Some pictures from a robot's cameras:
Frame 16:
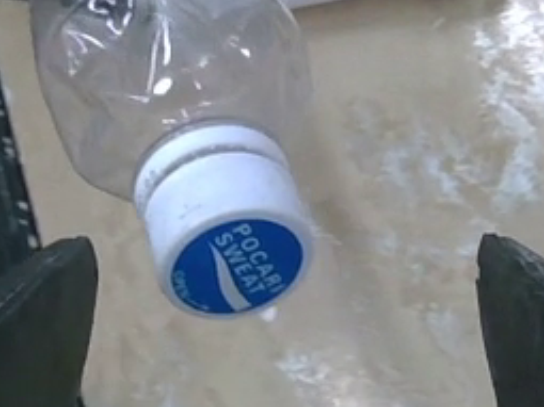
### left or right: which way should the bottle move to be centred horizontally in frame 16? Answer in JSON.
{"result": "right"}

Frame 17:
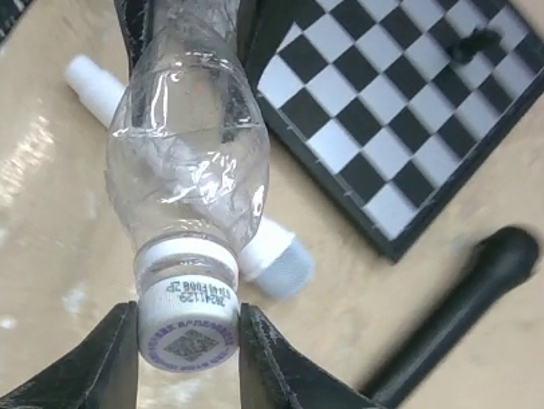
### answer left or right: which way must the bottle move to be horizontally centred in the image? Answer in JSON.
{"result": "right"}

